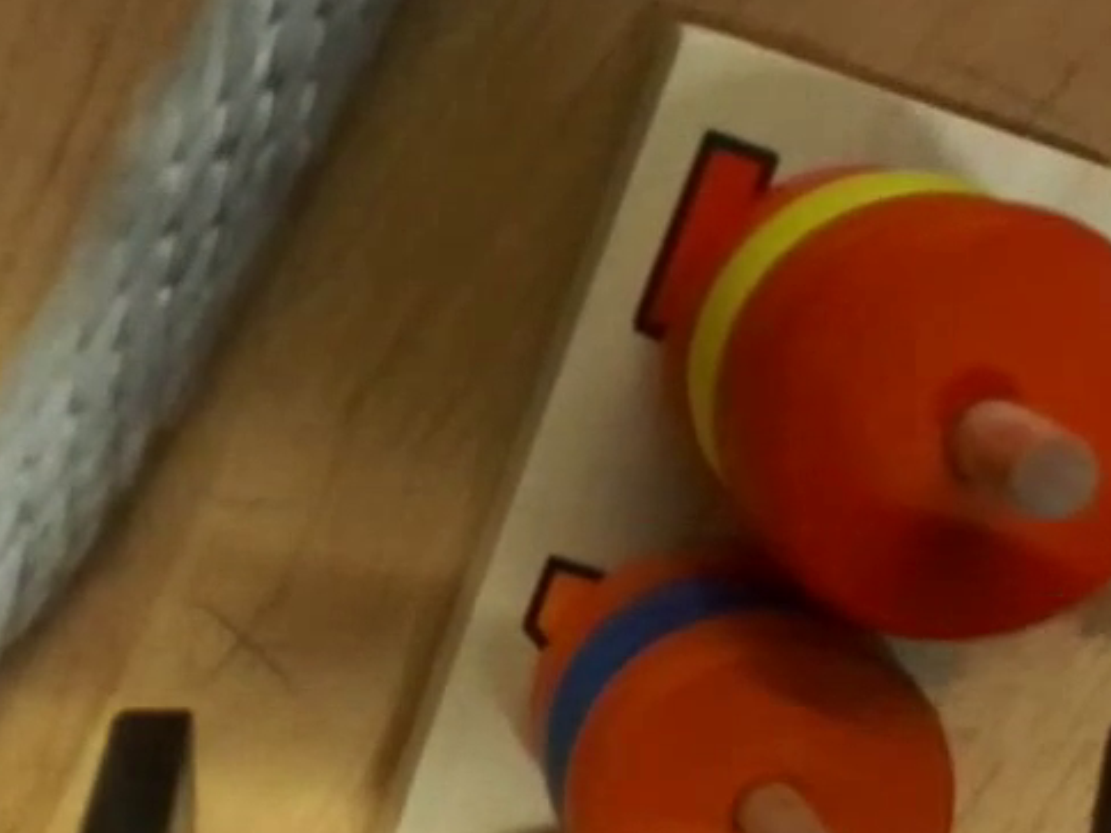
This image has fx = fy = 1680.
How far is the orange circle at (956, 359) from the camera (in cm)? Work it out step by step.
Real span ≈ 3.8 cm
Endpoints: (956, 198), (956, 636)
Span in the image = 636 - 198 = 438 px
Depth = focal length * real span / span in the image = 1680 * 3.8 / 438 = 14.6 cm
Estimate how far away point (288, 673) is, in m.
0.201
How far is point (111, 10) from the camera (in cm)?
17.6
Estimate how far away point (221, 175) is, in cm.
16.8
